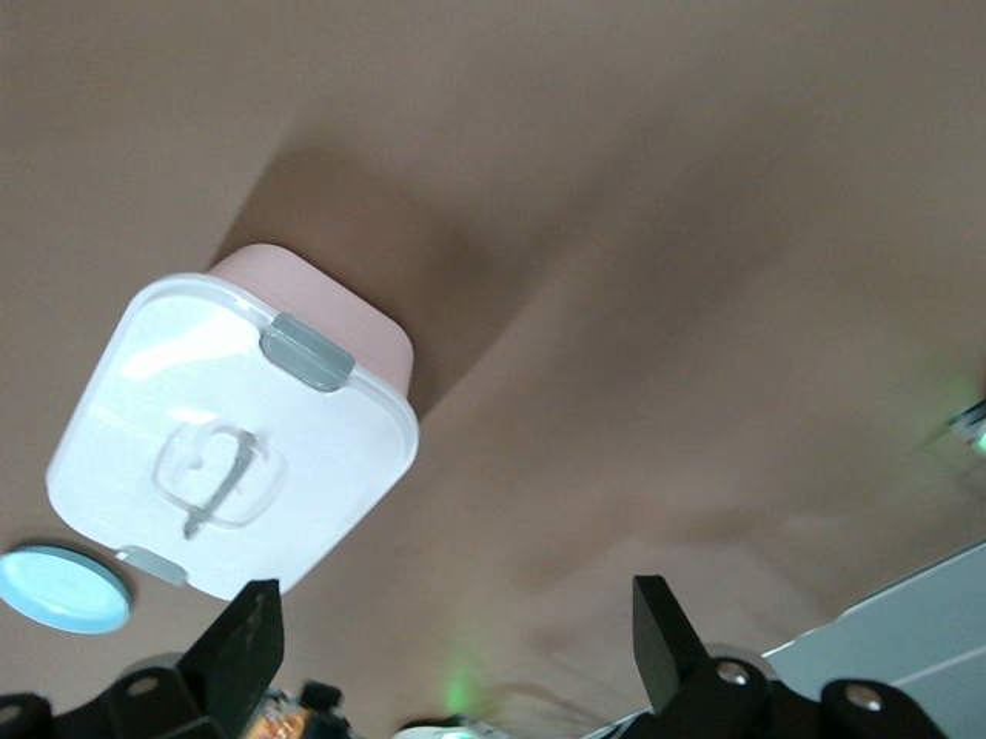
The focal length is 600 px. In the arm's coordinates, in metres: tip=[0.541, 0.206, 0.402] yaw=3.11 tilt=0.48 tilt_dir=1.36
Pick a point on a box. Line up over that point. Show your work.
Box: at (231, 447)
Spot straight below the gripper: (521, 175)
Offset right in the image ≈ -0.228 m
Offset up in the image ≈ -0.177 m
Image right, in the arm's axes = (cos(yaw), sin(yaw)) = (cos(3.11), sin(3.11)) = (-1.000, 0.032)
Image up, in the arm's axes = (-sin(yaw), cos(yaw)) = (-0.032, -1.000)
Move = offset right × image right + offset up × image up = -0.228 × (-1.000, 0.032) + (-0.177) × (-0.032, -1.000) = (0.234, 0.170) m
Goal = tip + move = (0.541, 0.206) + (0.234, 0.170) = (0.775, 0.376) m
Distance to move = √(0.234² + 0.170²) = 0.289 m
Lined up before moving (within 0.02 m)? 0.289 ≥ 0.02, so no
